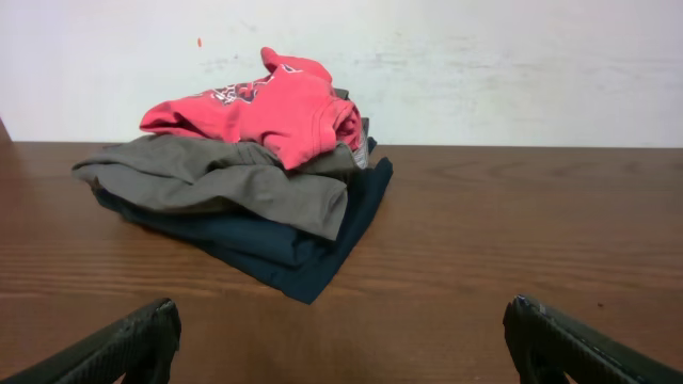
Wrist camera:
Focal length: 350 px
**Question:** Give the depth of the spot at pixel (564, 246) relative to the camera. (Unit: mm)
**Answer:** 393 millimetres.

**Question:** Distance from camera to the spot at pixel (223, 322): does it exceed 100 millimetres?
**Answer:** Yep.

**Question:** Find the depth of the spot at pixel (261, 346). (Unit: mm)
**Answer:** 276 millimetres.

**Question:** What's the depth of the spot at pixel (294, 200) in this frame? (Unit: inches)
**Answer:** 11.8 inches.

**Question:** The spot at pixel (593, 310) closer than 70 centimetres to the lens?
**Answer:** Yep.

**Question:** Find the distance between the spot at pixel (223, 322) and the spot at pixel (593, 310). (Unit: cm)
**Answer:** 33.3 centimetres.

